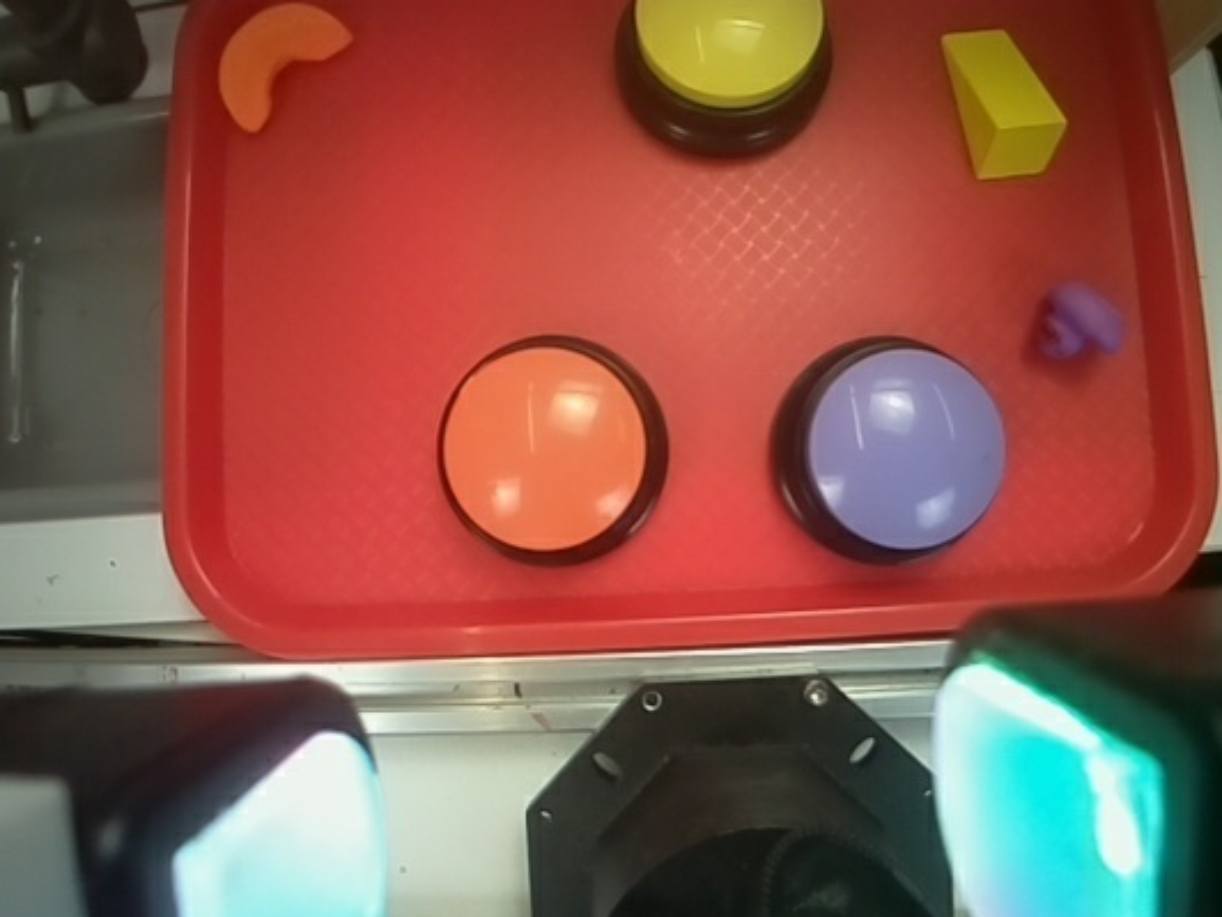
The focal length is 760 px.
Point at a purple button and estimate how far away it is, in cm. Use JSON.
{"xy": [901, 447], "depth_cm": 27.4}
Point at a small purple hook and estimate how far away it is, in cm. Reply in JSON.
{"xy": [1076, 325], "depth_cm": 29.2}
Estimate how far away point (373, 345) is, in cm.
31.5
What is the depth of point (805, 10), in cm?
29.2
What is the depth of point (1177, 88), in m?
0.328
